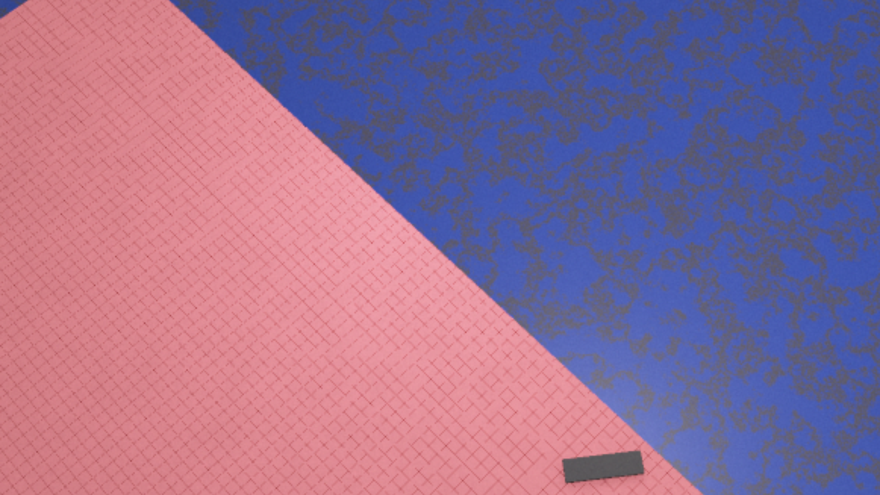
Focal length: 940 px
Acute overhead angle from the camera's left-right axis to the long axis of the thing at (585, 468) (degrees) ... 5
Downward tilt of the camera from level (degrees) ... 63
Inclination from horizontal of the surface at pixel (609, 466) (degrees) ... 0
